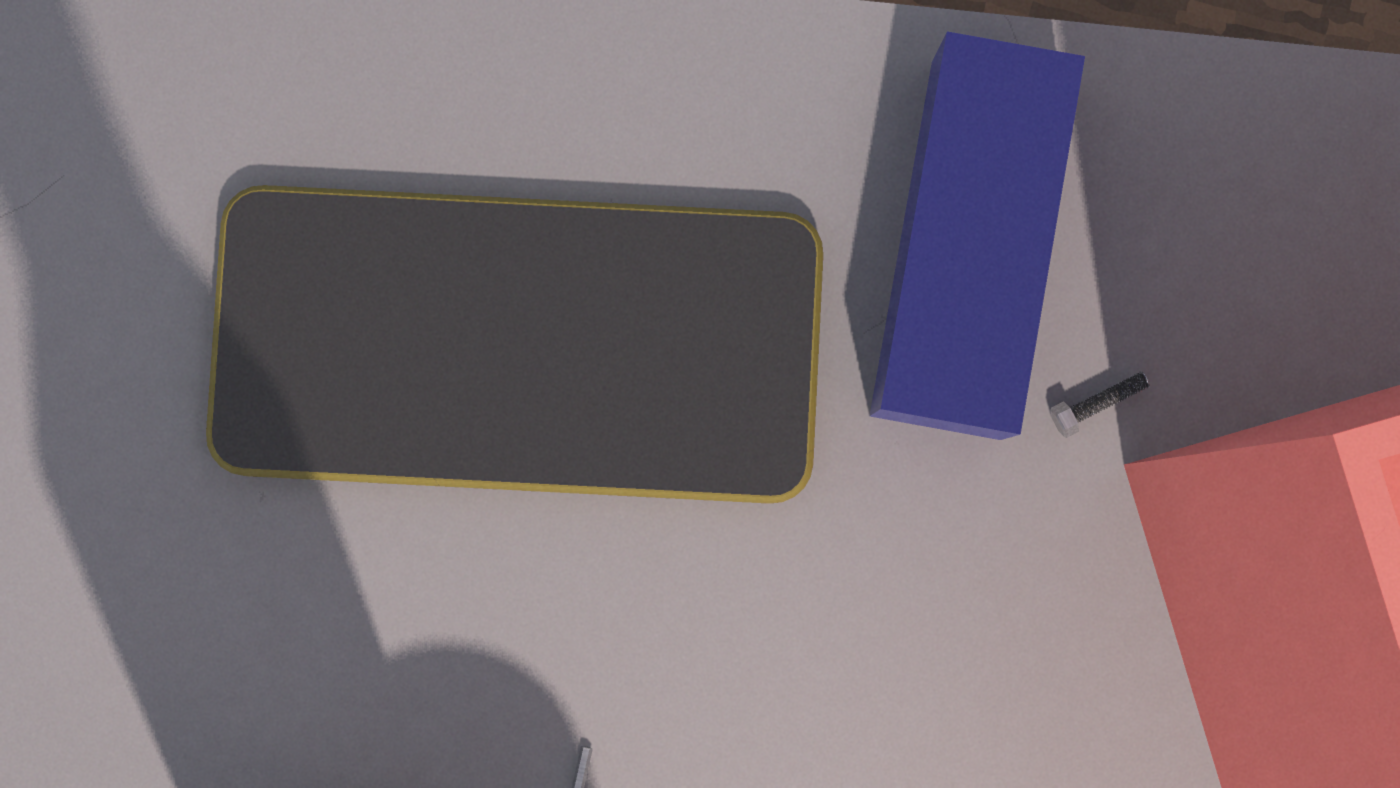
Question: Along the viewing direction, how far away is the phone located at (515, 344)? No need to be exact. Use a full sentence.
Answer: The photo places the phone located at (515, 344) at a depth of 20 inches.

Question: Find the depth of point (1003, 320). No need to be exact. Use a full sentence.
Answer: Point (1003, 320) appears at a camera distance of 19 inches.

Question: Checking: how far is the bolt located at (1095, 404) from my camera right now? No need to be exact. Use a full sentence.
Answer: The bolt located at (1095, 404) sits 20 inches from the camera.

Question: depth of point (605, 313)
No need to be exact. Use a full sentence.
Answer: In camera coordinates, point (605, 313) has a depth of 20 inches.

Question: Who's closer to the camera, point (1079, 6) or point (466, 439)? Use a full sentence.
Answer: In the comparison between point (1079, 6) and point (466, 439), the closer to the camera is point (466, 439).

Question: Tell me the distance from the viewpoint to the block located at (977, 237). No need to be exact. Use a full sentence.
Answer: The camera sees the block located at (977, 237) at a depth of 19 inches.

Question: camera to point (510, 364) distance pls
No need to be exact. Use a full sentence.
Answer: The camera is separated from point (510, 364) by 20 inches.

